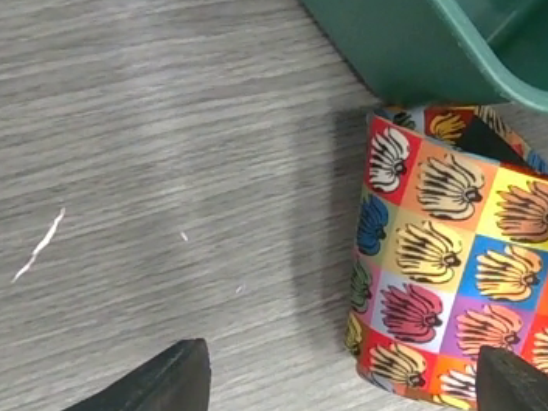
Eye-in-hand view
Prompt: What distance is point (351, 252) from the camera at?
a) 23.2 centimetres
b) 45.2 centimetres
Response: a

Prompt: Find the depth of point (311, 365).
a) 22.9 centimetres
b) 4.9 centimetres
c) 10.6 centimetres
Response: a

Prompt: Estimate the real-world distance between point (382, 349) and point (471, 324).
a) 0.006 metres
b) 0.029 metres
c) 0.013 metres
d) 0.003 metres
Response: b

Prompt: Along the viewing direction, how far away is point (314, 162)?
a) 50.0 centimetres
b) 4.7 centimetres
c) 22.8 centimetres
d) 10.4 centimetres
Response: c

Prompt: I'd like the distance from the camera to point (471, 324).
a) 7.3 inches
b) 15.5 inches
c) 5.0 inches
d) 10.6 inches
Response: a

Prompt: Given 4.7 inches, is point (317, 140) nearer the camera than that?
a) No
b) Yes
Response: a

